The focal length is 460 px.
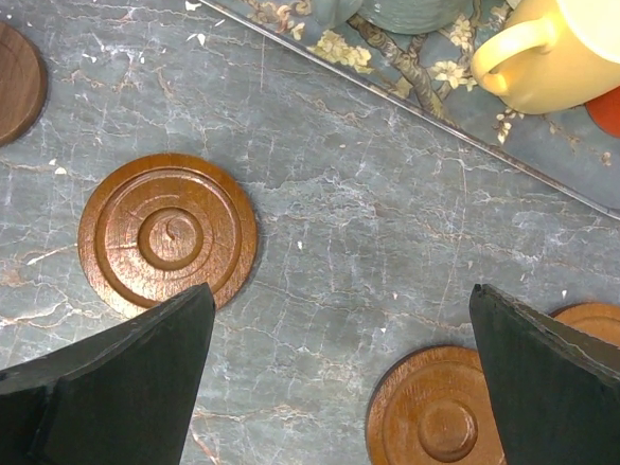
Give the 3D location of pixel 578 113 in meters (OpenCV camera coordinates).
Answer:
(0.200, -0.088, 0.326)

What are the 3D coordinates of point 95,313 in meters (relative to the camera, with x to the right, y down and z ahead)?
(-0.135, 0.051, 0.299)

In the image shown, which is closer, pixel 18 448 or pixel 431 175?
pixel 18 448

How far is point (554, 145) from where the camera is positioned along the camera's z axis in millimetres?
322

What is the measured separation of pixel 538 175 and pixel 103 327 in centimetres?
30.7

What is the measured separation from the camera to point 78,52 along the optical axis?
320 mm

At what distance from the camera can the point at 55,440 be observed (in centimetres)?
7.2

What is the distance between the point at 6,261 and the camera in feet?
0.988

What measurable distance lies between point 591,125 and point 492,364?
28.1cm

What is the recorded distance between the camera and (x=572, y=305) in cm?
30.8

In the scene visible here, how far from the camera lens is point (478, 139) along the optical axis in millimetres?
319

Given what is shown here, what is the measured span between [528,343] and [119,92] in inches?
12.00

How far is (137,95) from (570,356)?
31.0 cm

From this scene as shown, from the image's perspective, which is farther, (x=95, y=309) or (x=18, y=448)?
(x=95, y=309)

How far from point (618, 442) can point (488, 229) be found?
0.867ft

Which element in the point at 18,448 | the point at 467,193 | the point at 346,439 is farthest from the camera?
the point at 467,193

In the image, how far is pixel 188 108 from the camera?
0.318 meters

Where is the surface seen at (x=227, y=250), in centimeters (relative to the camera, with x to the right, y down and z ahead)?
(-5.2, 1.2, 29.8)

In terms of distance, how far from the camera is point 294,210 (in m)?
0.312

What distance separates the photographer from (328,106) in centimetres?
32.2

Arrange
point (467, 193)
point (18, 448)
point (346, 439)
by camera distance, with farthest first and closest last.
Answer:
point (467, 193) → point (346, 439) → point (18, 448)

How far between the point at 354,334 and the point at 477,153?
0.156m
